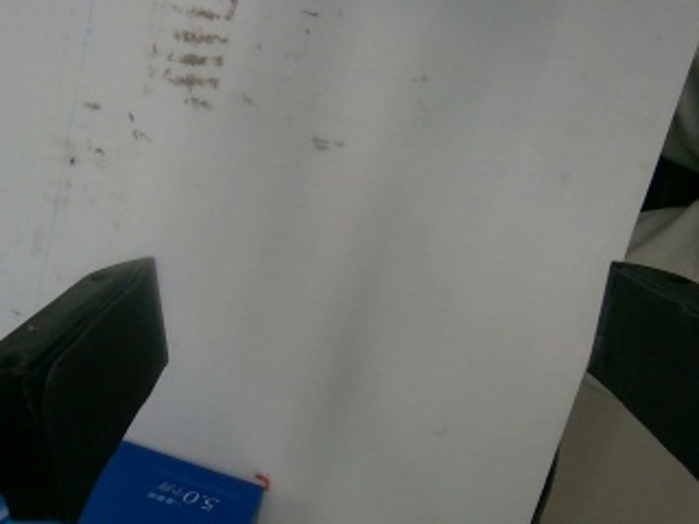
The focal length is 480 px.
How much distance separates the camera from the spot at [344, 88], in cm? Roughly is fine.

24 cm.

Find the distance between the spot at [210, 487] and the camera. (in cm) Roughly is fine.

25 cm.

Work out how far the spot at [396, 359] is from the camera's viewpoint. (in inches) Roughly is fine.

10 in.

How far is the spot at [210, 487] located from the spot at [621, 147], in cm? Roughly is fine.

27 cm.

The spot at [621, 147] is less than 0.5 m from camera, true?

Yes.

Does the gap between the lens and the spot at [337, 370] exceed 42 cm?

No.

